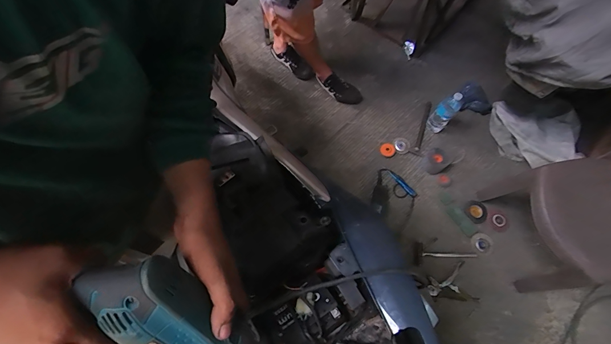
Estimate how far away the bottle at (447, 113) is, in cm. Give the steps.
Edges: (461, 93), (429, 130)
Real size ≈ 22.0 cm
Apparent size = √((461 - 429)² + (130 - 93)²) = 49 px
Focal length ≈ 320 px
Depth = focal length × real size / apparent size = 320 × 22.0 / 49 = 143.7 cm
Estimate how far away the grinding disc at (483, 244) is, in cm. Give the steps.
Edges: (470, 243), (493, 243)
Real size ≈ 9.6 cm
Apparent size = 493 - 470 = 23 px
Depth = focal length × real size / apparent size = 320 × 9.6 / 23 = 133.6 cm
